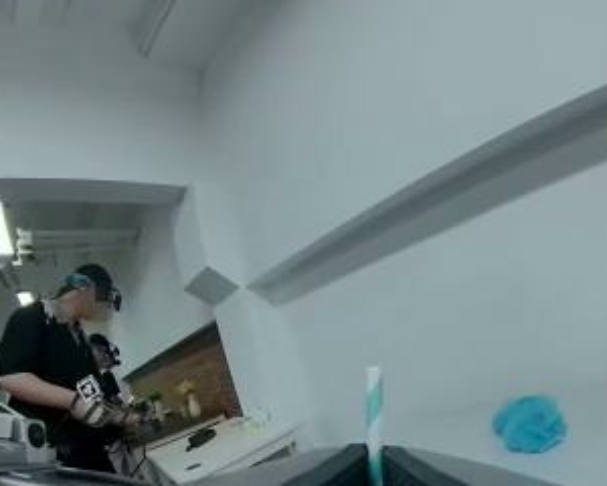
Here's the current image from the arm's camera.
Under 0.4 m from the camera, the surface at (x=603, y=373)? No.
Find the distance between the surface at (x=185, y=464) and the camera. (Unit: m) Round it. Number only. 1.06
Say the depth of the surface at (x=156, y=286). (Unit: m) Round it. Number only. 3.13
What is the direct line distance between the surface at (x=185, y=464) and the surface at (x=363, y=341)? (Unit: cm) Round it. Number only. 92
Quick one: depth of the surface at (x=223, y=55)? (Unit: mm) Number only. 1970
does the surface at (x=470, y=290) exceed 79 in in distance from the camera No.
